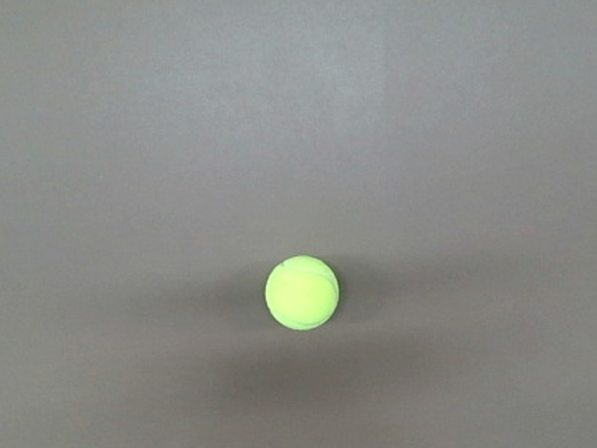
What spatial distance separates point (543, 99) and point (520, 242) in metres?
0.130

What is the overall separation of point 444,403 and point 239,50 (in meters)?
0.386

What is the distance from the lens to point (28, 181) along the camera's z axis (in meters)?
0.556

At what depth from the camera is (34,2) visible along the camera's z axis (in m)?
0.537

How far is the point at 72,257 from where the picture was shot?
56.3cm

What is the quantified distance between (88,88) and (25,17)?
8.2cm

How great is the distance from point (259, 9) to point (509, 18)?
22.0 cm

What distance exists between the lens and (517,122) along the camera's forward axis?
0.536 meters

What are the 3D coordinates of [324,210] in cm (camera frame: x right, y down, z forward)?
(2.4, -1.2, 55.1)

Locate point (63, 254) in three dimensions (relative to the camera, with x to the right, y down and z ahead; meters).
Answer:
(-0.225, 0.030, 0.563)

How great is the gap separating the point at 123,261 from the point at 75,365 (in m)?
0.118

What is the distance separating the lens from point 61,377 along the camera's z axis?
0.577 meters

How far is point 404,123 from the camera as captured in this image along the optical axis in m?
0.540

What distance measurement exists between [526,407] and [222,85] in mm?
424

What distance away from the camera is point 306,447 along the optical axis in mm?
578

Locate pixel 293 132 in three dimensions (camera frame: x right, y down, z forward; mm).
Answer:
(-4, -82, 543)

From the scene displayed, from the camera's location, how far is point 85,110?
54.7 centimetres

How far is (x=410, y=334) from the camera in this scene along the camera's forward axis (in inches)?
22.11
